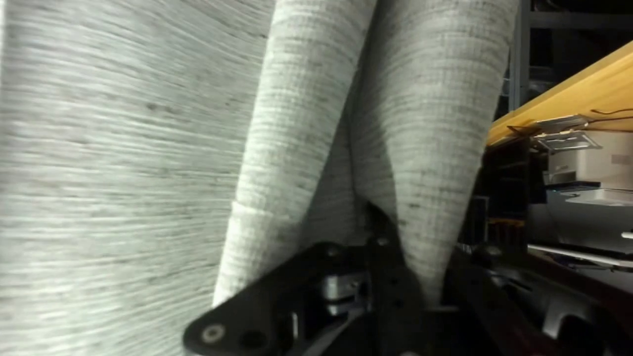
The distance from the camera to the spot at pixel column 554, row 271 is 0.11 meters.
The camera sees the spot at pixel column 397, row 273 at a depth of 0.10 meters.
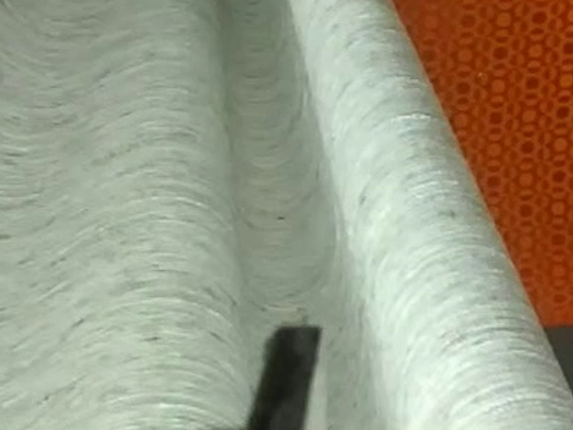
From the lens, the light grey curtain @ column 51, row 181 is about 0.54 meters away.
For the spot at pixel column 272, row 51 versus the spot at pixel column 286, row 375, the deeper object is the spot at pixel column 272, row 51.
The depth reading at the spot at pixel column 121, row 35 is 0.68 meters.
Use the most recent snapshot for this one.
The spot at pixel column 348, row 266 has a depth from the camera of 0.46 meters.
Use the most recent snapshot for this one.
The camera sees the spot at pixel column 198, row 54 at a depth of 0.65 meters.
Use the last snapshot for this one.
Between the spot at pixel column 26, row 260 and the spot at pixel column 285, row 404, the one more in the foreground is the spot at pixel column 285, row 404.
